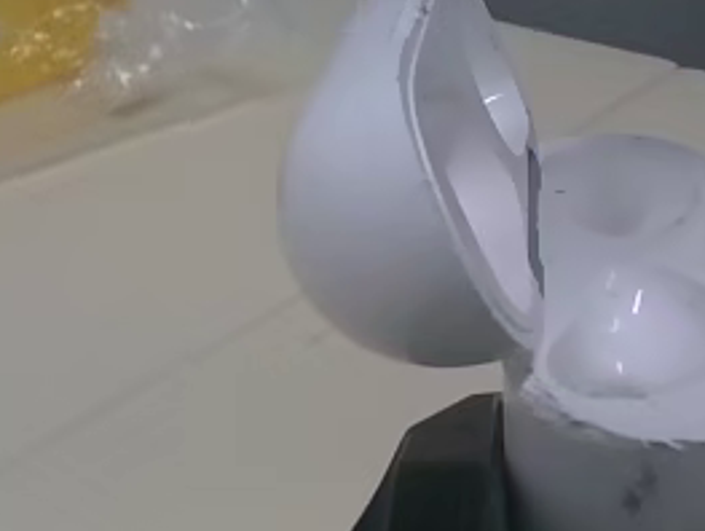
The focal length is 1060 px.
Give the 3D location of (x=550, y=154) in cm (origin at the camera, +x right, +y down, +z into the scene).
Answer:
(1.8, -1.0, 9.6)

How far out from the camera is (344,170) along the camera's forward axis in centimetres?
7.1

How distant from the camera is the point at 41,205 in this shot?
0.448 m

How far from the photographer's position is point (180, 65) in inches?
21.51

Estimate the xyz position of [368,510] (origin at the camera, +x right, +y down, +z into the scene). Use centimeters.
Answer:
(0.1, 1.7, 7.3)

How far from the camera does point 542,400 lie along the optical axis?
69 mm

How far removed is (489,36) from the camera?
0.098 m

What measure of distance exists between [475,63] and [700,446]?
0.041 metres

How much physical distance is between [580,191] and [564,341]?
0.072 ft

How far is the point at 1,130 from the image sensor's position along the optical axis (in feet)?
1.664

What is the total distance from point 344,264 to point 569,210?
0.023 m

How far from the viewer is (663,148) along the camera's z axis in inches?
3.84

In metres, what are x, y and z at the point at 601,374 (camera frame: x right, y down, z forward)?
(0.017, 0.007, 0.070)

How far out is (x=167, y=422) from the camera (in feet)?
1.025

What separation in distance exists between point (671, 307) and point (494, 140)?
0.073 ft

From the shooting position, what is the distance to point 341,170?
7.1 centimetres
